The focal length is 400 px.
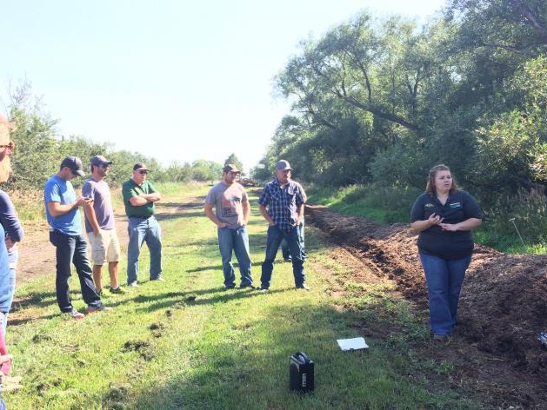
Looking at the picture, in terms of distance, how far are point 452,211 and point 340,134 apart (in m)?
27.4

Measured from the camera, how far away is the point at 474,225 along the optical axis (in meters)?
4.65

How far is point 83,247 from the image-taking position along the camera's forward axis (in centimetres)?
567

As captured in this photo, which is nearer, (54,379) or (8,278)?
(8,278)

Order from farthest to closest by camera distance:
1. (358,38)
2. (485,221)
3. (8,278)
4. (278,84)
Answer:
1. (278,84)
2. (358,38)
3. (485,221)
4. (8,278)

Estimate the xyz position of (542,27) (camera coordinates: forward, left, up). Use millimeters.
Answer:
(15325, -10123, 6699)

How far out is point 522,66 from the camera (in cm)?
1555

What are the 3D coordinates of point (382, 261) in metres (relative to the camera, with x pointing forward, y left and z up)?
(8.85, -2.37, -1.23)

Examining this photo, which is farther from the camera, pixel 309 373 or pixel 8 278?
pixel 309 373

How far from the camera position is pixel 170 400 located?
348 cm

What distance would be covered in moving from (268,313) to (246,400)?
7.41ft

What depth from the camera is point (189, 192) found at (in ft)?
166

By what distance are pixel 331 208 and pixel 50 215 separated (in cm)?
1745

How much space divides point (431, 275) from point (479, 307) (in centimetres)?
119

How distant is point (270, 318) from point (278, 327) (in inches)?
14.2

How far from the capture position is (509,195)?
11.0 metres

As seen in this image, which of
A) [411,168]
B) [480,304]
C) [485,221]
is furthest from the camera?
[411,168]

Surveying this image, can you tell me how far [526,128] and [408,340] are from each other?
7820 millimetres

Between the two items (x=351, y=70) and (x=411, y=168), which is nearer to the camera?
(x=411, y=168)

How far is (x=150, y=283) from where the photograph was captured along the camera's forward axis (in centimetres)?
737

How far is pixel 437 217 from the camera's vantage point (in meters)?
4.65

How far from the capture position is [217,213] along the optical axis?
698 centimetres

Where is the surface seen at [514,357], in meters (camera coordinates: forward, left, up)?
(4.18, -2.48, -1.57)
